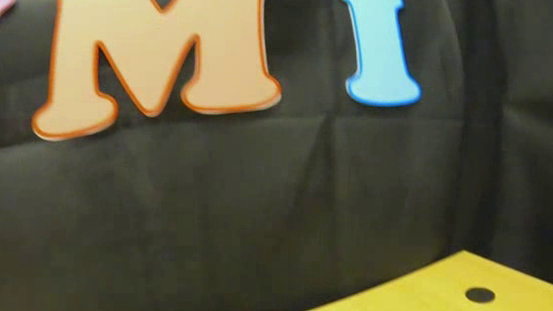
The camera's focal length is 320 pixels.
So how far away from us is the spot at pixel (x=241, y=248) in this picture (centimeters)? roughly 42.1 cm
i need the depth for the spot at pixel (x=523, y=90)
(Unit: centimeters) roughly 51.8 cm
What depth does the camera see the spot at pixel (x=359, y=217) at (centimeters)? roughly 49.8 cm
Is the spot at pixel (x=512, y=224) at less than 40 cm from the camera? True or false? false
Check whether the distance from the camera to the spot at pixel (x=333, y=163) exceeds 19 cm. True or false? true
